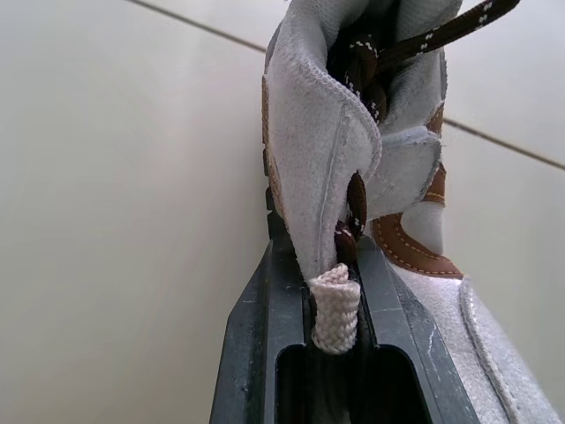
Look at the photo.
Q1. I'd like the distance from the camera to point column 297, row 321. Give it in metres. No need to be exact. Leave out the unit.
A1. 0.06

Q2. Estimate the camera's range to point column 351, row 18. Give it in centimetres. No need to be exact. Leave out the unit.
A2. 8

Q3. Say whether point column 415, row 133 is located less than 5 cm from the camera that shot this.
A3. no

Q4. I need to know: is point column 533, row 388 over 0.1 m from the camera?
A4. no

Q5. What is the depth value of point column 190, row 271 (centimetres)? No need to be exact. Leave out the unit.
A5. 11

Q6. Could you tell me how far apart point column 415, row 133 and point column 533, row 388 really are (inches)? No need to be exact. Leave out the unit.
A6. 2

